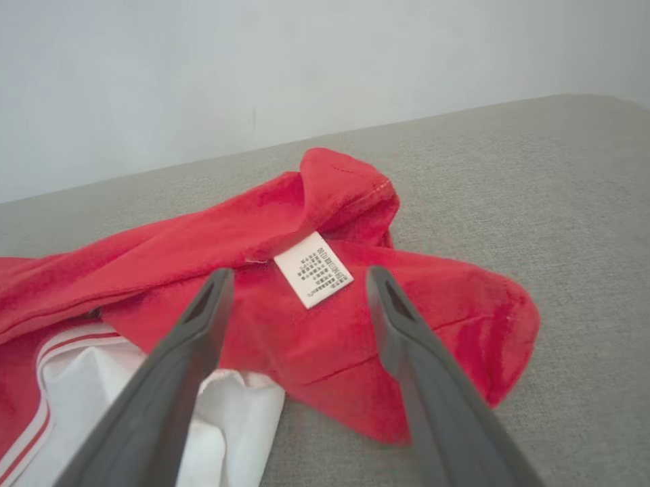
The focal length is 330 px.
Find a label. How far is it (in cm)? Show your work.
Pixel: (313, 269)
Endpoints: (290, 284), (335, 255)
Apparent size = √((335 - 290)² + (284 - 255)²) = 54 px
Physical size ≈ 2.7 cm
Distance = focal length × physical size / apparent size = 330 × 2.7 / 54 = 16.5 cm
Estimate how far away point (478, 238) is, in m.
0.213
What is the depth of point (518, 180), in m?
0.251
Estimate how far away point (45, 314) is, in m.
0.166
